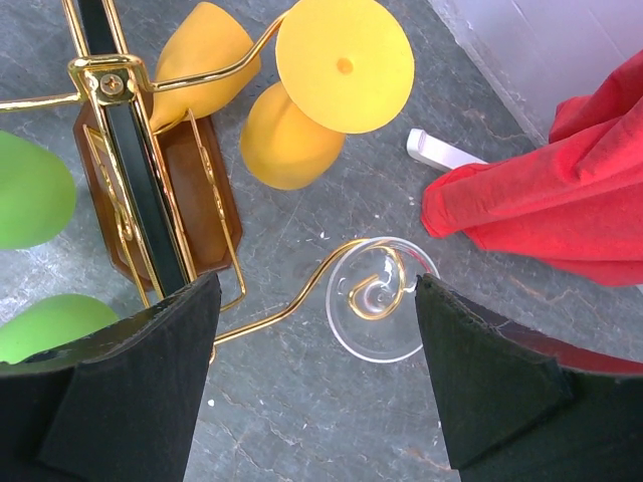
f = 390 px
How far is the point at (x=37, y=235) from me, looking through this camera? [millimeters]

approximately 273 millimeters

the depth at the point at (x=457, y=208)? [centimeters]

approximately 42.2 centimeters

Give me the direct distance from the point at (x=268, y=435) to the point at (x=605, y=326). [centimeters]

approximately 51.6 centimeters

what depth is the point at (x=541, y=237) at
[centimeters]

approximately 42.4 centimeters

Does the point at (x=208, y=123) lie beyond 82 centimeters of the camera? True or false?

false

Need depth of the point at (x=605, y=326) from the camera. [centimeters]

approximately 58.5 centimeters

